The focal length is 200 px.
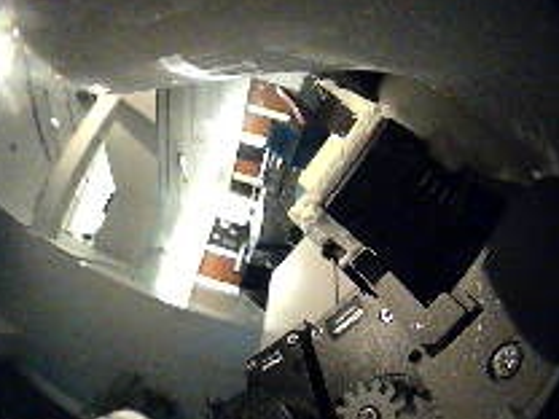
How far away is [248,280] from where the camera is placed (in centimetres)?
296.9

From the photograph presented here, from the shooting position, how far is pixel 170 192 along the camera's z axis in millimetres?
4178

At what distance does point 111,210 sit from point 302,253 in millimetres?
4474

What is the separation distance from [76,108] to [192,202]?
12.271 feet

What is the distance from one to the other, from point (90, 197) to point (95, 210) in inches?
14.47

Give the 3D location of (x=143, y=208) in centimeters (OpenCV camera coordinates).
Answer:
(-286.6, -0.4, 372.6)

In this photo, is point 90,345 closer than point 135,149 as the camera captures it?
Yes

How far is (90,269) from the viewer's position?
5.281 feet

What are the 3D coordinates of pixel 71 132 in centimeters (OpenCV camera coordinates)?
(-427.8, -161.0, 266.1)

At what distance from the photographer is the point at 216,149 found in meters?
5.131

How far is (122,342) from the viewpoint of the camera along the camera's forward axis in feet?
4.858

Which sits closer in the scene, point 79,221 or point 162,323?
point 162,323

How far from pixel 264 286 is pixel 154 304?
1643 mm

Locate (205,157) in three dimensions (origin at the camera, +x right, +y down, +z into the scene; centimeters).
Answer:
(-197.6, -143.4, 516.7)

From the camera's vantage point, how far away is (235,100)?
183.15 inches

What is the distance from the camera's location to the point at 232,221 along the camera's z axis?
5.678m

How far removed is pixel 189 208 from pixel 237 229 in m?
1.507

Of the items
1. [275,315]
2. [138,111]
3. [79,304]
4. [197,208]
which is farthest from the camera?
[197,208]

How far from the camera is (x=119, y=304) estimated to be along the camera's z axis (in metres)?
1.612

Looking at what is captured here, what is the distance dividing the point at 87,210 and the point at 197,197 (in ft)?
9.556

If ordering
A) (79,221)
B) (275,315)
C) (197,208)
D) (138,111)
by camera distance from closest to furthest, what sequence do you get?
(275,315) → (138,111) → (79,221) → (197,208)

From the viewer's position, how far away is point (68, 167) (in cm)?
198.7

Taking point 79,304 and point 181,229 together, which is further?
point 181,229
